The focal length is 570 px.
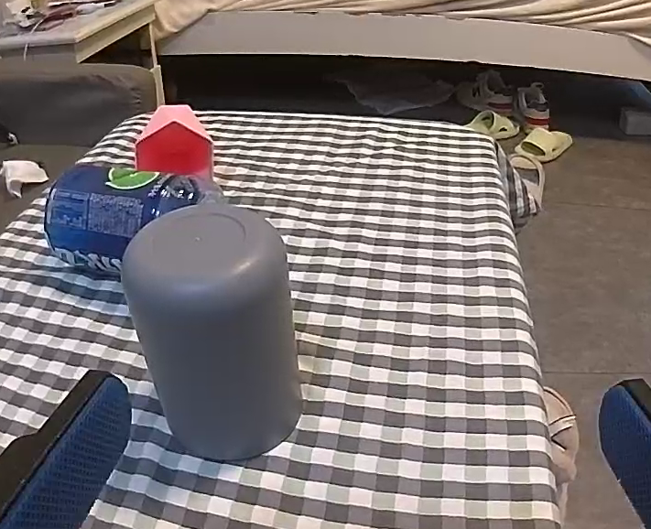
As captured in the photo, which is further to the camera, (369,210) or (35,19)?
(35,19)

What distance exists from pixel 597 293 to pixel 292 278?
0.962 m

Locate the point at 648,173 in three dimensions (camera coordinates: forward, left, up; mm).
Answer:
(1529, -999, 268)

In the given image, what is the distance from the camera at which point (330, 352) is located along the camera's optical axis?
0.308m

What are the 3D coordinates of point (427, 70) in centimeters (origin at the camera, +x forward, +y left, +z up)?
(201.7, -37.9, 72.8)

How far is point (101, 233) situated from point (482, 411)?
0.791 ft

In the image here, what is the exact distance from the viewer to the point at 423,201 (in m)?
0.434

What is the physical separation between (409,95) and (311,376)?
1803 mm

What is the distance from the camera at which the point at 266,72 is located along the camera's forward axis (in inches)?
82.91

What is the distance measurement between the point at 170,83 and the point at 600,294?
1.567 meters

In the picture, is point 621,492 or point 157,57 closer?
point 621,492

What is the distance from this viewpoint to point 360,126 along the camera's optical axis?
1.820 feet

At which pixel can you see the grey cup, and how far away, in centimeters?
[213, 331], 21.1 centimeters

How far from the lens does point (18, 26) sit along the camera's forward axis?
120.5cm

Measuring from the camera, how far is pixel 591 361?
963 mm

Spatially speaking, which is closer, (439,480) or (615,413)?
(615,413)

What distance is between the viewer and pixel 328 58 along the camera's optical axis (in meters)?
2.082

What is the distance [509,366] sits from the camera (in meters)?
0.292
